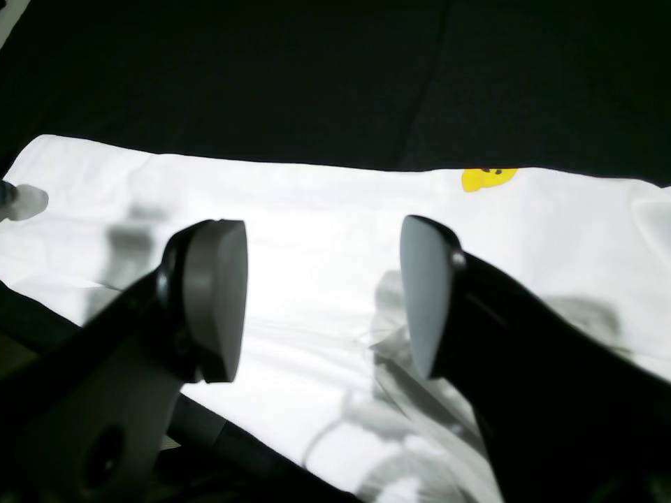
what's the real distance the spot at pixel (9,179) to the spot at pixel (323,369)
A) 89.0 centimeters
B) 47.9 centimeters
B) 47.9 centimeters
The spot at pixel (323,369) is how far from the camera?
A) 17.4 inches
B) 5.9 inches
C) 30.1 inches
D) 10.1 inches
D) 10.1 inches
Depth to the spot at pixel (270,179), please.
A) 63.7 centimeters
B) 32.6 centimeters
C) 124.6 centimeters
B) 32.6 centimeters
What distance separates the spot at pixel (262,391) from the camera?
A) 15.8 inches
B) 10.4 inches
B) 10.4 inches
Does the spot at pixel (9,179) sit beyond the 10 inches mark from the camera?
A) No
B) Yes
B) Yes
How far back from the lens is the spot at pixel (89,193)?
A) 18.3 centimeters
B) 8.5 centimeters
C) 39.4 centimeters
C) 39.4 centimeters
